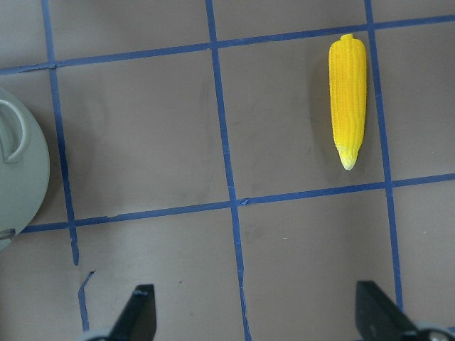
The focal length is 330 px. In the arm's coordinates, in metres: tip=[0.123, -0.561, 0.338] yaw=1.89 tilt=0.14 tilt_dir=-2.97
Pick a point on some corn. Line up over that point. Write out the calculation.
Corn: at (346, 103)
Spot straight below the gripper: (235, 217)
Error right in the picture ≈ 0.154 m
Error up in the picture ≈ 0.158 m
Picture right, in the arm's axes = (cos(yaw), sin(yaw)) = (cos(1.89), sin(1.89)) = (-0.314, 0.949)
Picture up, in the arm's axes = (-sin(yaw), cos(yaw)) = (-0.949, -0.314)
Move = error right × picture right + error up × picture up = 0.154 × (-0.314, 0.949) + 0.158 × (-0.949, -0.314) = (-0.198, 0.097) m
Target = tip + move = (0.123, -0.561) + (-0.198, 0.097) = (-0.075, -0.464) m
Distance to move = √((-0.198)² + 0.097²) = 0.220 m
Lined up already (within 0.02 m)? 0.220 ≥ 0.02, so no
